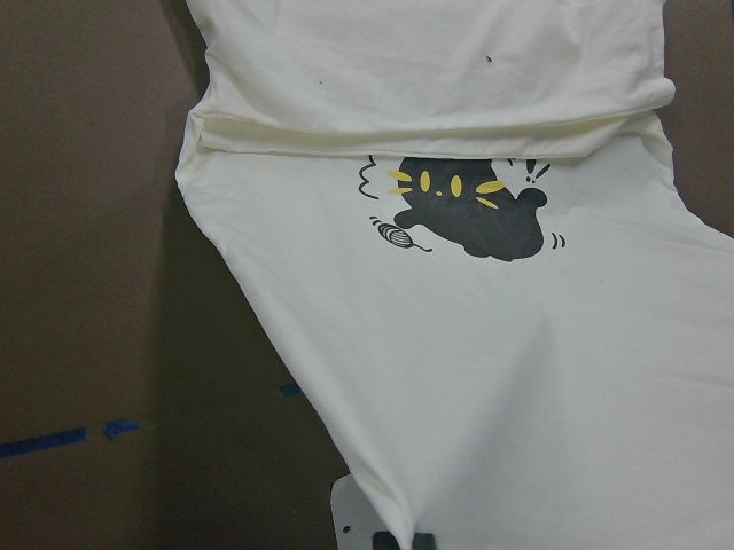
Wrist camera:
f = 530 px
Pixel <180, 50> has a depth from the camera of 0.42 m.
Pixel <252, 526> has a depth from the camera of 0.43 m.
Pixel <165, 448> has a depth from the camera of 0.41 m.
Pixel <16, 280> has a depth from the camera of 0.39 m.
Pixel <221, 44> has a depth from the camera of 0.42 m.
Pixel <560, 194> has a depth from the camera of 0.51 m.
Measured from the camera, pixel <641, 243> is 0.51 m away.
